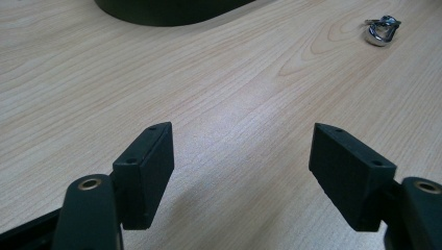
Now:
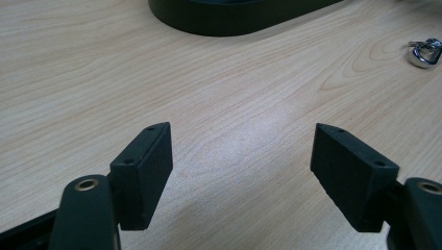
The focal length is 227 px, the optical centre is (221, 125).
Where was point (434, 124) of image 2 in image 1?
[389, 102]
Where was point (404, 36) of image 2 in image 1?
[362, 15]
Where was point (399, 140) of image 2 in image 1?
[357, 121]
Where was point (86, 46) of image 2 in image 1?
[17, 45]
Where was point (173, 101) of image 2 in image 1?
[119, 101]
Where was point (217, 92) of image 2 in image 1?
[168, 86]
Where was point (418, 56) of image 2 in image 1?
[374, 35]
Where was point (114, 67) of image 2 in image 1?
[51, 67]
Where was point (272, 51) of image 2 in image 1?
[228, 38]
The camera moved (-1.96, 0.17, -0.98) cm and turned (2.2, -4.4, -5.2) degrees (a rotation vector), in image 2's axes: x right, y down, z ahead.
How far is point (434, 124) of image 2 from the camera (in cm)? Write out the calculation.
Same point in image 1: (389, 102)
Lens distortion: small
Without the rotation = (389, 102) rotated by (-2.2, 4.4, 5.2) degrees = (418, 127)
Shift in x = 418 - 434 = -16 px
Pixels from centre = 418 - 221 = 197 px
Depth = (focal length * move right - pixels from centre * move ahead) / shift = (227 * (-1.96) - 197 * (-0.98)) / (-16) = (-444.92 - (-193.06)) / (-16) = -251.86 / (-16) = 15.7 cm
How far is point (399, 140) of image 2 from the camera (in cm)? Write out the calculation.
Same point in image 1: (357, 121)
Lens distortion: small
Without the rotation = (357, 121) rotated by (-2.2, 4.4, 5.2) degrees = (381, 144)
Shift in x = 381 - 399 = -18 px
Pixels from centre = 381 - 221 = 160 px
Depth = (focal length * move right - pixels from centre * move ahead) / shift = (227 * (-1.96) - 160 * (-0.98)) / (-18) = (-444.92 - (-156.8)) / (-18) = -288.12 / (-18) = 16.0 cm
